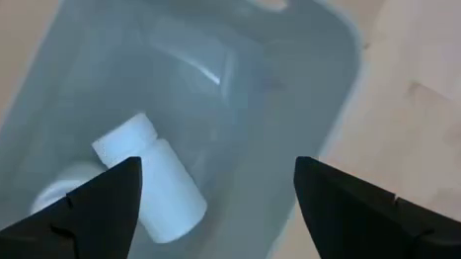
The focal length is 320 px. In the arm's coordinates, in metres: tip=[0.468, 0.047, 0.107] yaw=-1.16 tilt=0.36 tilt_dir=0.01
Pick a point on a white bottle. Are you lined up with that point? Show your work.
White bottle: at (172, 200)
Where the gripper would land: (179, 136)
Gap right in the picture ≈ -0.009 m
Gap up in the picture ≈ -0.032 m
Picture right, in the arm's axes = (cos(yaw), sin(yaw)) = (cos(-1.16), sin(-1.16)) = (0.399, -0.917)
Picture up, in the arm's axes = (-sin(yaw), cos(yaw)) = (0.917, 0.399)
Move = gap right × picture right + gap up × picture up = -0.009 × (0.399, -0.917) + (-0.032) × (0.917, 0.399) = (-0.033, -0.005) m
Goal = tip + move = (0.468, 0.047) + (-0.033, -0.005) = (0.435, 0.042) m
Length of the move = √((-0.033)² + (-0.005)²) = 0.033 m
Lined up (within 0.02 m)? 0.033 ≥ 0.02, so no
